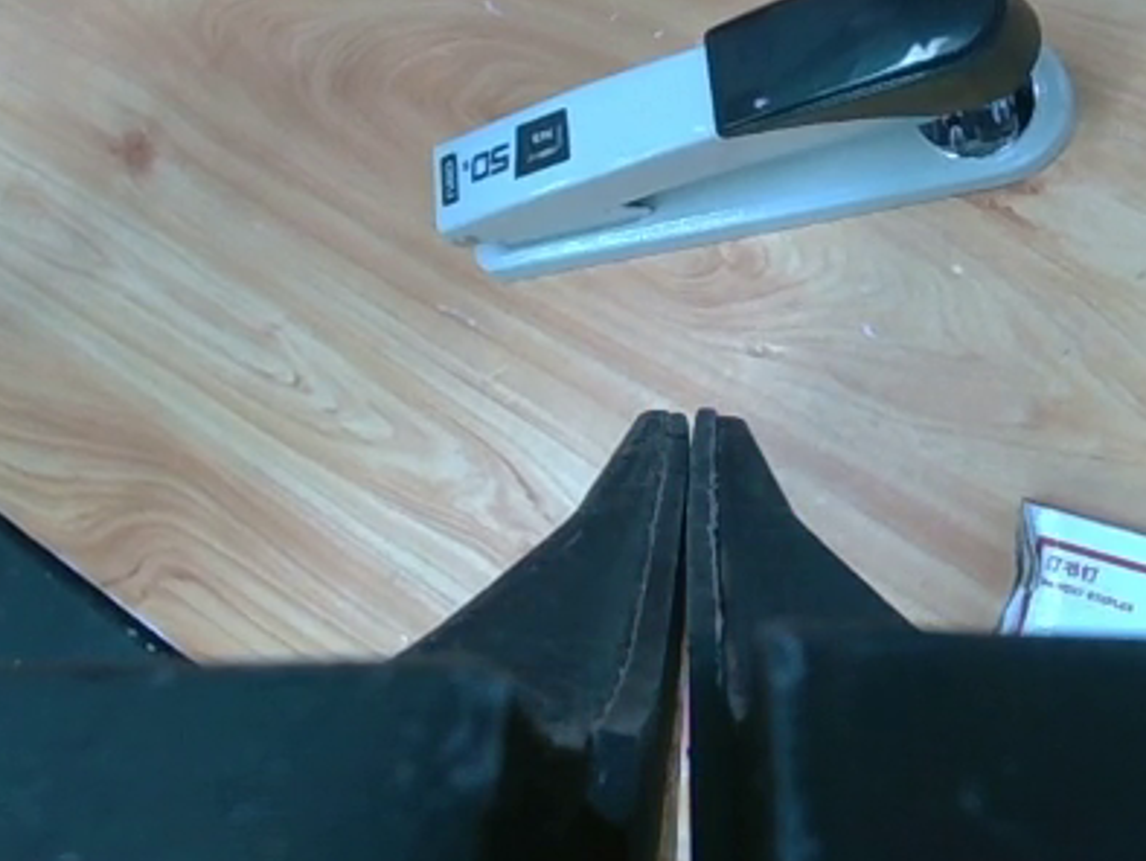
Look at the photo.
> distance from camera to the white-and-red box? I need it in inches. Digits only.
10.1
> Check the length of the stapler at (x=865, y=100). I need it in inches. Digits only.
5.6
